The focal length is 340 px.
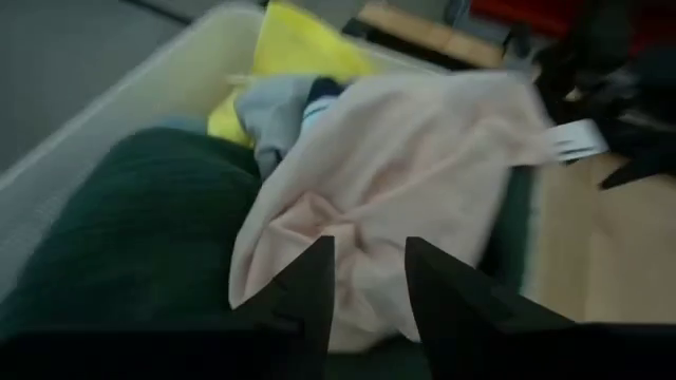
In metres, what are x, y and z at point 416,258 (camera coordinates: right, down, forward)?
(0.021, 0.017, 0.092)

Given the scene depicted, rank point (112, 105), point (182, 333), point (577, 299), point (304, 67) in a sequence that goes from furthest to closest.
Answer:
1. point (577, 299)
2. point (304, 67)
3. point (112, 105)
4. point (182, 333)

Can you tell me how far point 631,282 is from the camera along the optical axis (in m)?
0.422

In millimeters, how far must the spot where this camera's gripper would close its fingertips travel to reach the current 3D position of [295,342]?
60

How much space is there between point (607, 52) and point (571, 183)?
17.9 cm

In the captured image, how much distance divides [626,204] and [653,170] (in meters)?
0.187

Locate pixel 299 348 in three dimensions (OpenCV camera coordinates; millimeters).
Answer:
(-7, 26, 56)

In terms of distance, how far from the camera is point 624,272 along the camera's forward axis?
1.404 ft

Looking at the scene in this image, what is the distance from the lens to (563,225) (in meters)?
0.455

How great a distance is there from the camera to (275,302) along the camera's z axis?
0.211 feet

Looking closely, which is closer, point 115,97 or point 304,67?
point 115,97

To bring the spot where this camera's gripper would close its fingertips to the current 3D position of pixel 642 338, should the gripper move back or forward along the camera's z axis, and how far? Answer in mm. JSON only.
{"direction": "back", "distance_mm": 74}

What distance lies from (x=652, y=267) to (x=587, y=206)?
0.103 m

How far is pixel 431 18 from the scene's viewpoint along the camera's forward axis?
0.654 m

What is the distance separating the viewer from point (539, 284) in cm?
40.7

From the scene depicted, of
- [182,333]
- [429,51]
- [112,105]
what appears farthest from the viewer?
[429,51]

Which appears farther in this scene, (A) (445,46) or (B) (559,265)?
(A) (445,46)

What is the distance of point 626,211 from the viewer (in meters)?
0.479

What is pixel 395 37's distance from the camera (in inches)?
24.08

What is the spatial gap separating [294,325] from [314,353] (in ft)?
0.060

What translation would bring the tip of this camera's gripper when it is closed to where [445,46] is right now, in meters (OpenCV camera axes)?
(0.178, -0.283, 0.504)

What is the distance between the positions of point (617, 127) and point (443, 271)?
0.423 meters

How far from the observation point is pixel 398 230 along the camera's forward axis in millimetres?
193

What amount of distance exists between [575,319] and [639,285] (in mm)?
111

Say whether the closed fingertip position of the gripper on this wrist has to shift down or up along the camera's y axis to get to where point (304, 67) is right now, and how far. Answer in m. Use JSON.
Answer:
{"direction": "up", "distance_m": 0.129}

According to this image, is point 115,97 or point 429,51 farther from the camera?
point 429,51

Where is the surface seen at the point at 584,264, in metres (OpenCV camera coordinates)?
(0.308, 0.090, 0.428)
